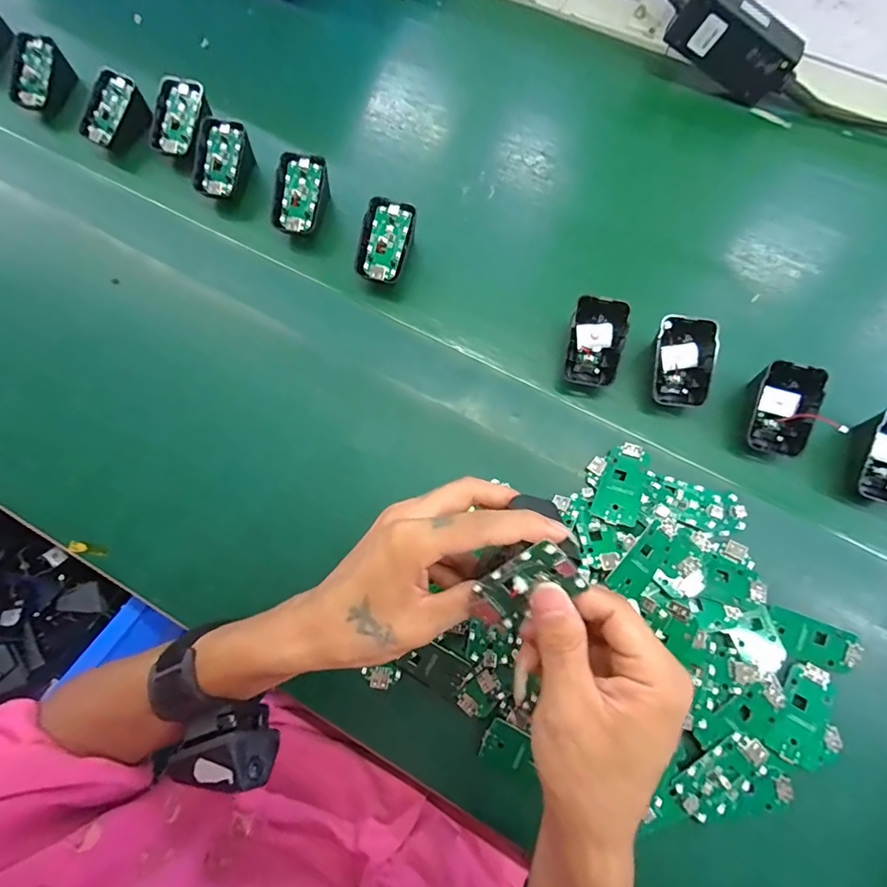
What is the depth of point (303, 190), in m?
0.411
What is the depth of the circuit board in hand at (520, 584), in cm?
23.8
